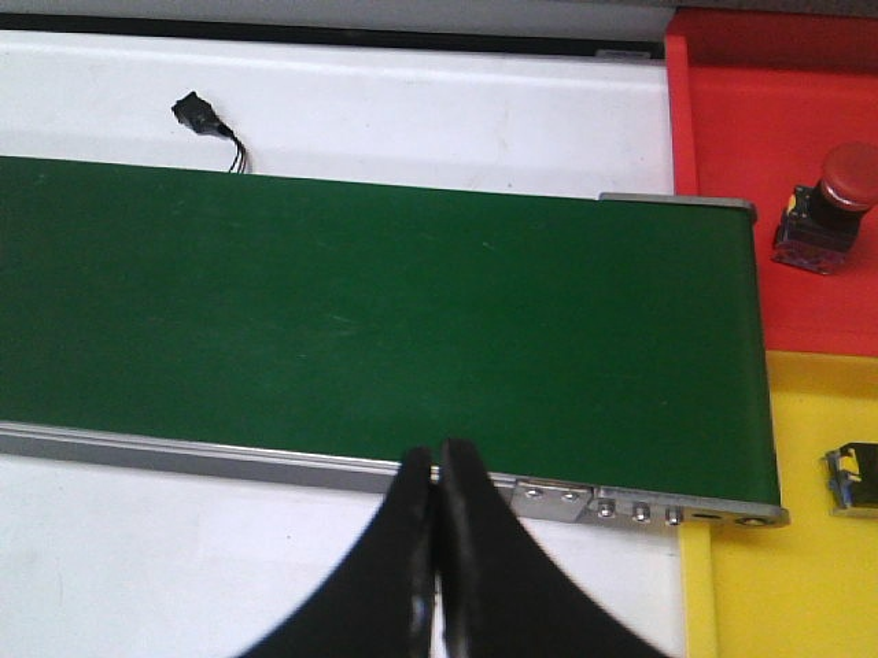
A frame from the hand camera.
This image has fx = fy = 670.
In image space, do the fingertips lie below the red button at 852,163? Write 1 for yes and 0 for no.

1.

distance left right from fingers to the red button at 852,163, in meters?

Right 0.207 meters.

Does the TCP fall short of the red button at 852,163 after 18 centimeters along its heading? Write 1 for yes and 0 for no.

1

